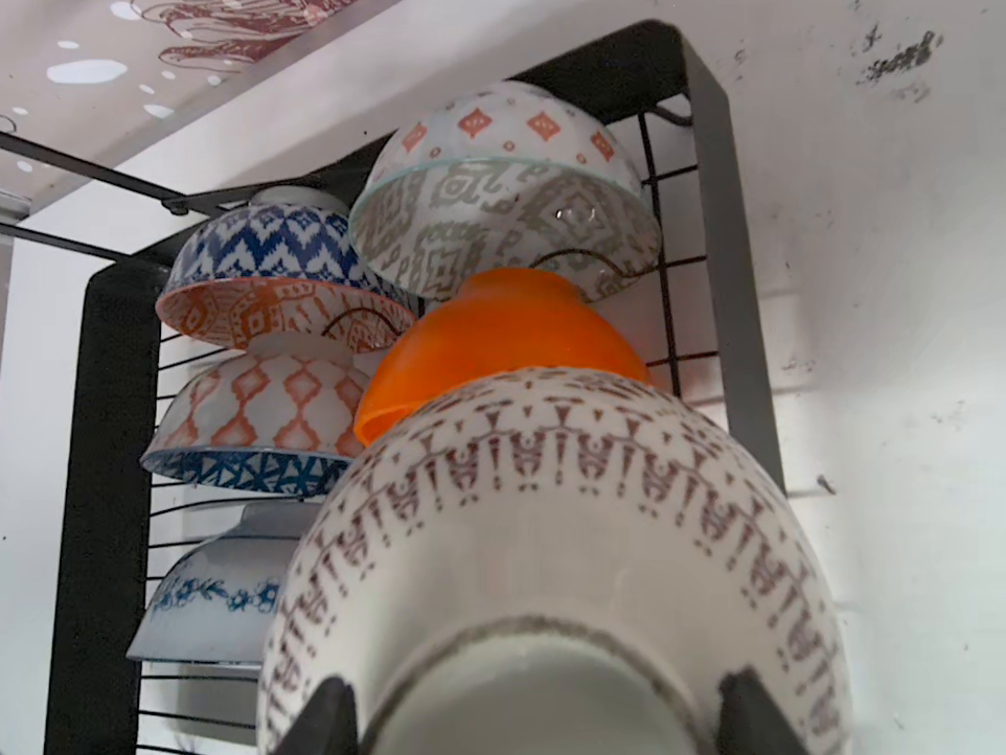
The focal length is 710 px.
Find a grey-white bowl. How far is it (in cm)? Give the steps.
Position in the image: (507, 201)
Edge pixels: (359, 196), (641, 189)
Size in pixels = √((641 - 359)² + (196 - 189)²) = 282 px
True size ≈ 9.8 cm
Distance = focal length · true size / size in pixels = 710 · 9.8 / 282 = 24.7 cm
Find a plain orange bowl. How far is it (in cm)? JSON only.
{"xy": [507, 332], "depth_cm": 22.3}
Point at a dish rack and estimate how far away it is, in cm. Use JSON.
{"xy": [105, 452], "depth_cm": 43.3}
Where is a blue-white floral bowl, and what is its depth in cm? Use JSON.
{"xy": [211, 593], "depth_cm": 26.1}
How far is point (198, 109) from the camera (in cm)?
58.2
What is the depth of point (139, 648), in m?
0.266
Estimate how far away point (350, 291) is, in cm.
29.9
